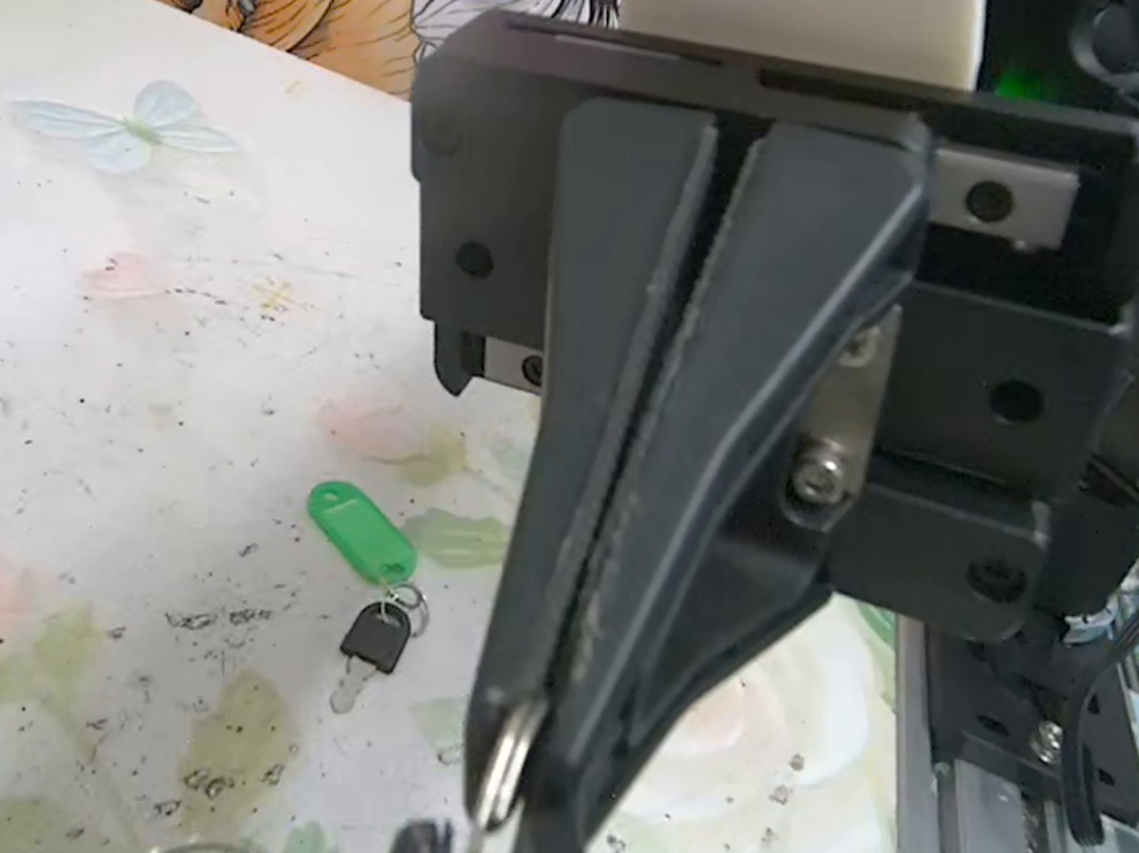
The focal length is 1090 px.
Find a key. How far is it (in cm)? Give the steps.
Pixel: (371, 647)
Endpoints: (335, 710), (399, 603)
Size in pixels = sqrt((399 - 335)**2 + (710 - 603)**2) = 125 px
Actual size ~ 3.8 cm
Depth = focal length * actual size / size in pixels = 1090 * 3.8 / 125 = 33.1 cm
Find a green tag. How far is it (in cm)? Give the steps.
Pixel: (350, 520)
Endpoints: (320, 485), (406, 583)
Size in pixels = sqrt((406 - 320)**2 + (583 - 485)**2) = 130 px
Actual size ~ 4.8 cm
Depth = focal length * actual size / size in pixels = 1090 * 4.8 / 130 = 40.2 cm
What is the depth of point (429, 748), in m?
0.317
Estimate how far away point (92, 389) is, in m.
0.411
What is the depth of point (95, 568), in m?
0.342
